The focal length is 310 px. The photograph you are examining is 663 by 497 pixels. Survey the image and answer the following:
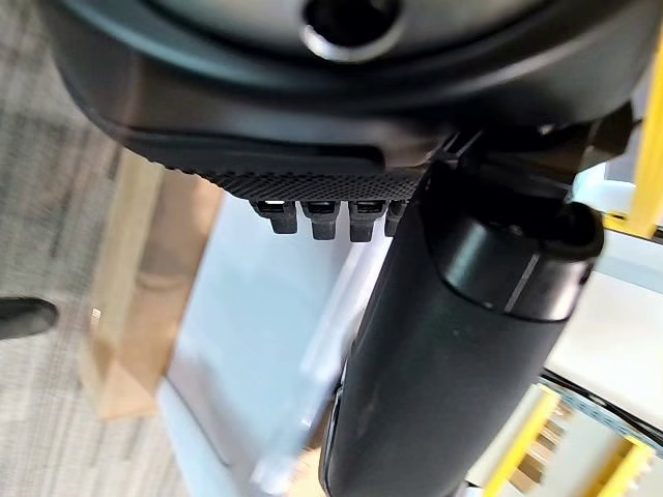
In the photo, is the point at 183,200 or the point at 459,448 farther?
the point at 183,200

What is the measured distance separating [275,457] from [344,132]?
0.296 meters

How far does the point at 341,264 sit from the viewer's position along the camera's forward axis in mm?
261

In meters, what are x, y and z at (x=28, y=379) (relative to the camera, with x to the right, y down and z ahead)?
(-0.536, 0.193, 0.519)

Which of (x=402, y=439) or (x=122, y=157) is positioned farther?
(x=122, y=157)

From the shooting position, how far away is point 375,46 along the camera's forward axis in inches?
1.49

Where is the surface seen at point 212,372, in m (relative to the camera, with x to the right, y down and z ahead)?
(-0.166, 0.133, 0.387)

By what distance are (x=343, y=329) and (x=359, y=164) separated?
0.201 m

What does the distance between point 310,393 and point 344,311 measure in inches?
3.00

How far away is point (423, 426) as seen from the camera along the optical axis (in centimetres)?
6.5

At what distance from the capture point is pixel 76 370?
55.8 centimetres

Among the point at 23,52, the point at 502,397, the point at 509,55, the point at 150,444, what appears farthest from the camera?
the point at 150,444

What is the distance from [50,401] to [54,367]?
0.072 metres

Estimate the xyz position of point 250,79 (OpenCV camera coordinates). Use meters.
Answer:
(-0.013, -0.024, 0.040)

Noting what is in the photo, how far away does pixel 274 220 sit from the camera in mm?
157

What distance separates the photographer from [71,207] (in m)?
0.474

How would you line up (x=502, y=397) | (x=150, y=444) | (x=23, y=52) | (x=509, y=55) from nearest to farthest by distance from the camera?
(x=509, y=55)
(x=502, y=397)
(x=23, y=52)
(x=150, y=444)

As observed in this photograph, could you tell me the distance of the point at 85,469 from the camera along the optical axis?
0.636 m

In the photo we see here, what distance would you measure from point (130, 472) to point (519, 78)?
3.206 feet

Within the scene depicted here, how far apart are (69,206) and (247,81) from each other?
596 mm

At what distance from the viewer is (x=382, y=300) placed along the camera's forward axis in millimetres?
64

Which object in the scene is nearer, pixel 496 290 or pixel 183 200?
pixel 496 290

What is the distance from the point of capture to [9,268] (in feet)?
1.486
